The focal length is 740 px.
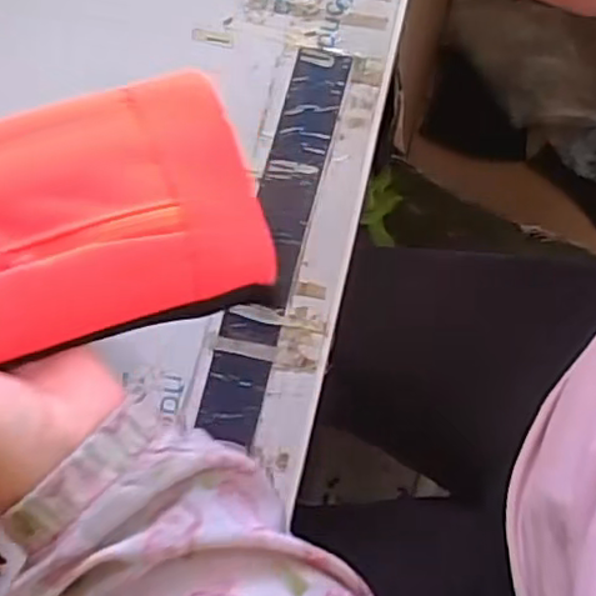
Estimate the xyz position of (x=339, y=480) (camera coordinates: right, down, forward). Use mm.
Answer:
(68, 281, 1179)

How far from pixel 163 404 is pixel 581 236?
35.49 inches

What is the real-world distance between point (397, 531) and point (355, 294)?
17.3cm

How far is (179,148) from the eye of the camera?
0.338 m

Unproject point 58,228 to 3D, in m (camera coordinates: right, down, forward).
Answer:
(-0.096, -0.029, 0.311)

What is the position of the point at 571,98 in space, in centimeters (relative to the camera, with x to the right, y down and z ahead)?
(45.4, -33.2, 117.2)

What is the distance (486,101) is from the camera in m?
1.228

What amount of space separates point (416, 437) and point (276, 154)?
239mm

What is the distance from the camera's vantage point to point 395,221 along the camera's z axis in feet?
2.991

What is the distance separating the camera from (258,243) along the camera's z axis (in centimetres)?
35.4

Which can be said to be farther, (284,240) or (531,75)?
(531,75)

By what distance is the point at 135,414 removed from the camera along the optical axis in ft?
1.036

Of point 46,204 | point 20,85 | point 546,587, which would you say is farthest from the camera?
point 20,85

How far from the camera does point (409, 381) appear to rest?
561 mm

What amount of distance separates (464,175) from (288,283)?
2.660 ft

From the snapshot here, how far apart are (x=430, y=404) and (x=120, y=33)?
351 mm

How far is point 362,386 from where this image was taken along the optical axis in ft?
1.886

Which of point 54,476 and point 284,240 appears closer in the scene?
point 54,476

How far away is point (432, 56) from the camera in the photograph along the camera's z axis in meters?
1.238

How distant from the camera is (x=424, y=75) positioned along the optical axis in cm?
123.8

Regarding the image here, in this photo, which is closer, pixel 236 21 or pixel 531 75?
pixel 236 21

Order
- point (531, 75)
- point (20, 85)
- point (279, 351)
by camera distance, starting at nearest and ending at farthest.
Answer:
point (279, 351), point (20, 85), point (531, 75)

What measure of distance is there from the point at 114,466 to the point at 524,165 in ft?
3.490
